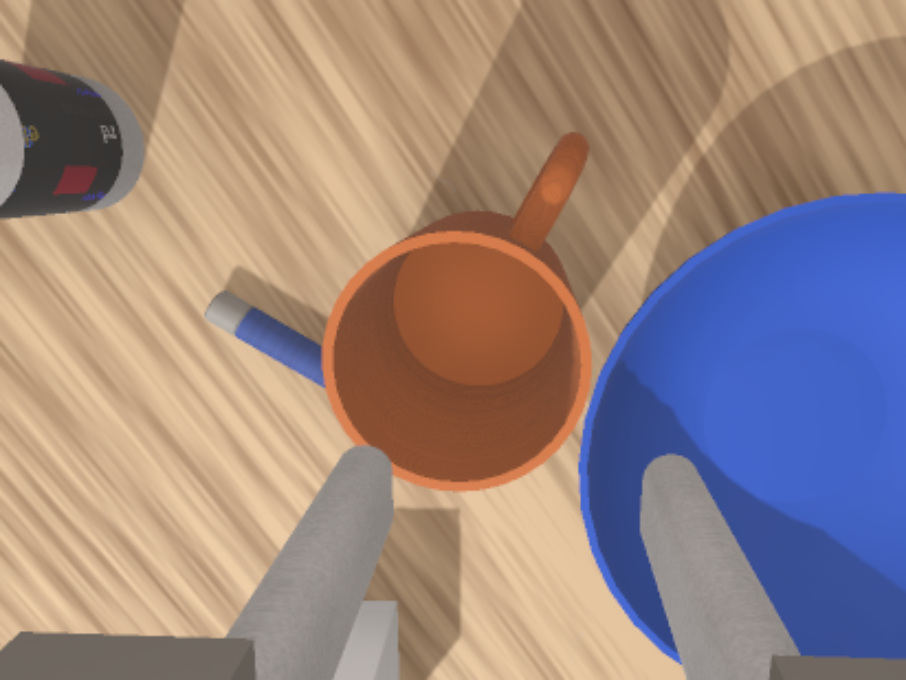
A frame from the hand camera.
The bowl near (858, 425) sits 227 millimetres from the gripper's fingertips.
Before approaching the block near (366, 674), the arm must first move 60 millimetres left and 139 millimetres down.
Horizontally, the mug near (465, 342) is offset from the gripper to the left.
Out of point (484, 634) and the bottle near (40, 141), the TCP is closer to the bottle near (40, 141).
With respect to the fingers, point (322, 210) is located on the left.
Along the tool axis, the mug near (465, 342) sits beyond the tool tip by 169 millimetres.
